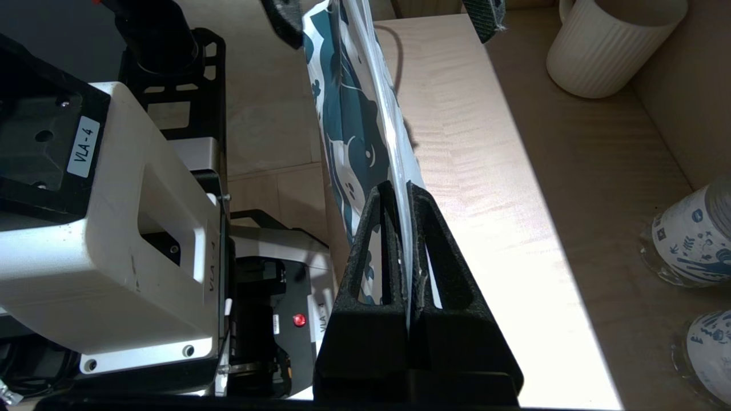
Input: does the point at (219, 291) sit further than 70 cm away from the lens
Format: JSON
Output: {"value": false}
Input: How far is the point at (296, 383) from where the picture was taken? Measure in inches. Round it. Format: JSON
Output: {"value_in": 30}
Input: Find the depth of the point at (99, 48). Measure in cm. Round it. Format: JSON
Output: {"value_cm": 53}
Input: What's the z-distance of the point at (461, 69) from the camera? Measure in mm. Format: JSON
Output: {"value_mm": 429}
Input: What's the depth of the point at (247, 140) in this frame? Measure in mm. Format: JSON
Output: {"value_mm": 1283}
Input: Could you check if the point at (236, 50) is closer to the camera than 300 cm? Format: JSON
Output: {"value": true}
